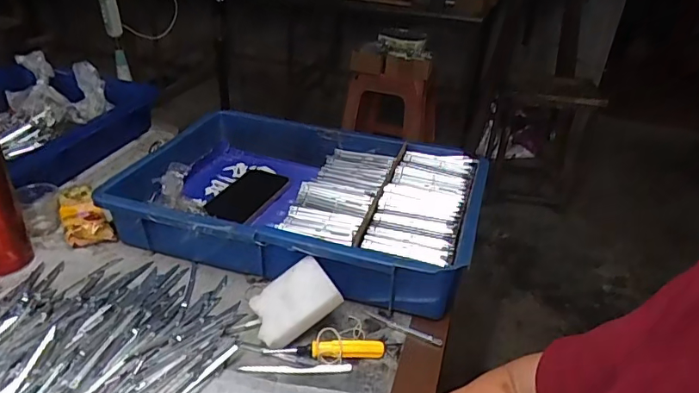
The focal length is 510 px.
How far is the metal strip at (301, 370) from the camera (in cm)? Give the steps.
Edge pixels: (241, 371), (353, 368)
Real size parallel to the image plane ≈ 10.6 cm
Size in pixels = sqrt((353 - 241)^2 + (371 - 368)^2) = 112 px
Distance from the camera = focal length * real size / size in pixels = 510 * 10.6 / 112 = 48.3 cm
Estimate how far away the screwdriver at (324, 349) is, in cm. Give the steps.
Edge pixels: (263, 349), (386, 349)
Real size parallel to the image plane ≈ 12.0 cm
Size in pixels = 386 - 263 = 123 px
Distance from the camera = focal length * real size / size in pixels = 510 * 12.0 / 123 = 49.8 cm
